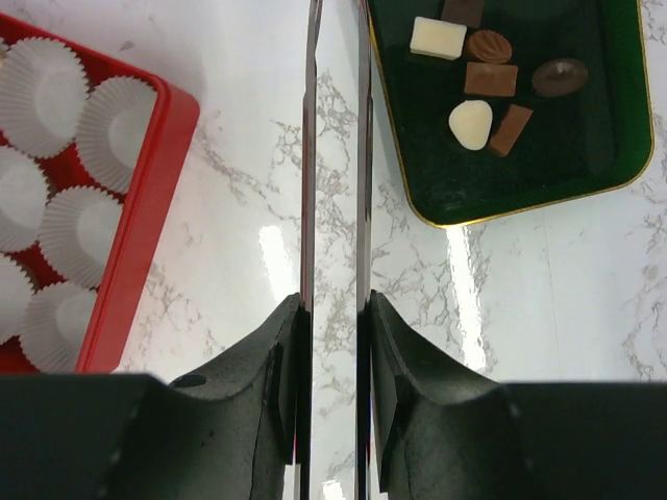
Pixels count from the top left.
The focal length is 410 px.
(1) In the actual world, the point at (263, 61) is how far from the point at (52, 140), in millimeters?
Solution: 163 millimeters
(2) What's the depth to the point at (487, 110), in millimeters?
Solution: 290 millimeters
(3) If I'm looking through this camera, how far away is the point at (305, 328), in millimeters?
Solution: 133 millimeters
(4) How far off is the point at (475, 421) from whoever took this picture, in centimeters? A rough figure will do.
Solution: 4 centimeters
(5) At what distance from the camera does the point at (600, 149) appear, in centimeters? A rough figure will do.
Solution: 31 centimeters
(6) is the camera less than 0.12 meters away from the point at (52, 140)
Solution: nope
